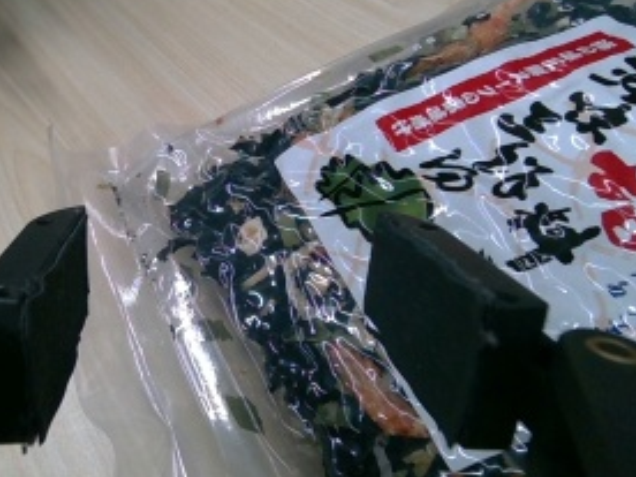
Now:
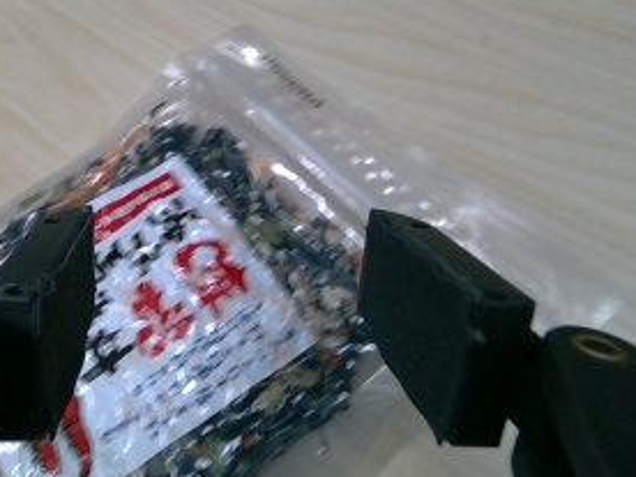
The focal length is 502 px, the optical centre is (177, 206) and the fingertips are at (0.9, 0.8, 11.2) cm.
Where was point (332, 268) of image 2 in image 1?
out of view
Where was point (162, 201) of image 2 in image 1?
[606, 61]
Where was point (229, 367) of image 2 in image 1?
out of view
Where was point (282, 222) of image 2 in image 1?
out of view
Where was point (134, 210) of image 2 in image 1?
[562, 69]
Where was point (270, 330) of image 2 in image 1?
out of view
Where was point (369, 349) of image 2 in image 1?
out of view
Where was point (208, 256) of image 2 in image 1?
out of view
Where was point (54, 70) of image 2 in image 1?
out of view
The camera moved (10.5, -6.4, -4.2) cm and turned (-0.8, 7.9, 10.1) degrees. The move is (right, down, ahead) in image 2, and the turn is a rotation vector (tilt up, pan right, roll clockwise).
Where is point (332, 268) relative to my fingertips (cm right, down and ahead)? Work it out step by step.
Match in image 1: out of view, so can't triangulate
Estimated depth ≈ 18.7 cm
Right of the camera = (x - centre x) × depth / focal length = (332 - 177) × 18.7 / 502 = 5.8 cm
Down from the camera = (y - centre y) × depth / focal length = (268 - 206) × 18.7 / 502 = 2.3 cm
Offset = (right, down, depth) - fingertips = (5.8, 2.3, 18.7) - (0.9, 0.8, 11.2) = (4.9, 1.5, 7.5) cm
Would closing now pinch that exact spot? no
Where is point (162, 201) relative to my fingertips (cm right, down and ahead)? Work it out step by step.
Match in image 1: (606, 61)
Lens distortion: small
Without the rotation = (606, 61) rotated by (0.8, -7.9, -10.1) degrees = (472, 7)
Parallax in x = 472 - 162 = 310 px
Pixels from centre = 472 - 177 = 295 px
Depth = (focal length × move right - pixels from centre × move ahead) / parallax = (502 × 10.5 - 295 × (-4.2)) / 310 = (5271 - (-1239)) / 310 = 6510 / 310 = 21.0 cm
Right of the camera = (x - centre x) × depth / focal length = (162 - 177) × 21.0 / 502 = -0.6 cm
Down from the camera = (y - centre y) × depth / focal length = (201 - 206) × 21.0 / 502 = -0.2 cm
Offset = (right, down, depth) - fingertips = (-0.6, -0.2, 21.0) - (0.9, 0.8, 11.2) = (-1.5, -1.0, 9.8) cm
Would closing now pinch that exact spot? no
